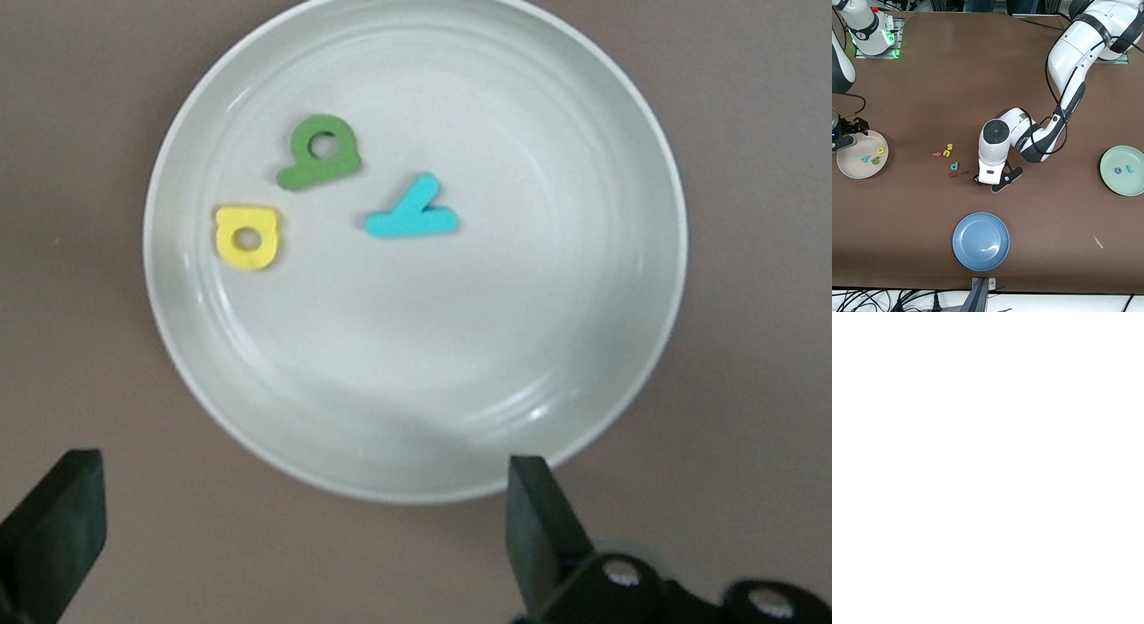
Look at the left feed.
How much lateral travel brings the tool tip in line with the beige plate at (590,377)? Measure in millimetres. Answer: right by 102
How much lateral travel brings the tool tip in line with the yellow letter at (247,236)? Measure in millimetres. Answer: left by 32
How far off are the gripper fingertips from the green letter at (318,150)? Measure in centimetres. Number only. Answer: 13.6
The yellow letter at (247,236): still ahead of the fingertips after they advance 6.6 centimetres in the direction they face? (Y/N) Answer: Y
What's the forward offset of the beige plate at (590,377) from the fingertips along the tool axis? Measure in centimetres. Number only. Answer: 10.7
